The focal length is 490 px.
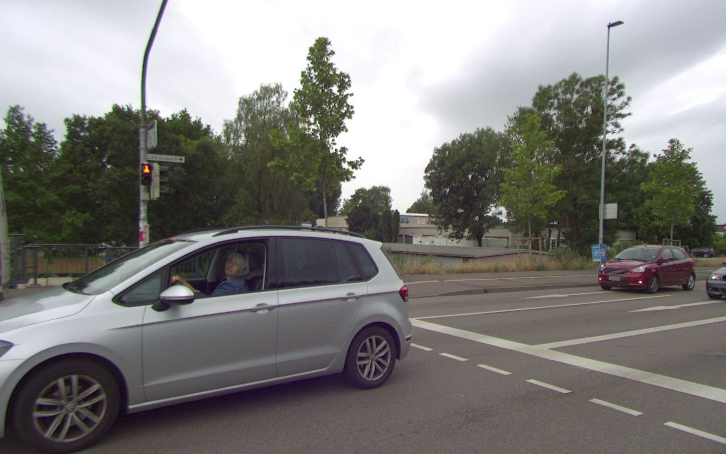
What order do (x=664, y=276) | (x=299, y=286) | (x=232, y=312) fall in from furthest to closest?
(x=664, y=276) → (x=299, y=286) → (x=232, y=312)

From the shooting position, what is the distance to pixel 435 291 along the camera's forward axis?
14231mm

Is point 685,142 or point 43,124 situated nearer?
point 685,142

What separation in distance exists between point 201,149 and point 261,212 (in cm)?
735

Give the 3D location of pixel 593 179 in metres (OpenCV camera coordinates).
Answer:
(20.28, -3.96, 43.98)

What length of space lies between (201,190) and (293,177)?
98.7ft

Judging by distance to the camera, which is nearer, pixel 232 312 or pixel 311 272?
pixel 232 312

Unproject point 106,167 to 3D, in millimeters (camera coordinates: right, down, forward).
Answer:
(-20851, -4649, 40040)

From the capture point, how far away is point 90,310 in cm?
354

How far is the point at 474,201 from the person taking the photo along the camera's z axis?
53.7 metres

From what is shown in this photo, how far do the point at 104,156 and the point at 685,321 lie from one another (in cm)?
3881

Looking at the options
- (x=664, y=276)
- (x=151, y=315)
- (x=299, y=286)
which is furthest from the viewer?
(x=664, y=276)

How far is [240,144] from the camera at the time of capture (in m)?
42.8

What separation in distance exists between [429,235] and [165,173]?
1554 inches

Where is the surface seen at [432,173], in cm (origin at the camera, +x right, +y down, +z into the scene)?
(750, -563, 5419)

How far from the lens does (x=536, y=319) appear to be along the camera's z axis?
9.60m

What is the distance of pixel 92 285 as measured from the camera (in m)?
4.60

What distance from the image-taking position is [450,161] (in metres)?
52.0

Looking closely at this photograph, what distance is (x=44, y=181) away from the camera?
33.8 metres

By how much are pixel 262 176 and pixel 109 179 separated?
448 inches

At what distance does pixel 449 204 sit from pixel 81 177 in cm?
3427

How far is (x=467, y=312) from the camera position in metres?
10.5

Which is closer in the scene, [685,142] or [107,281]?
[107,281]
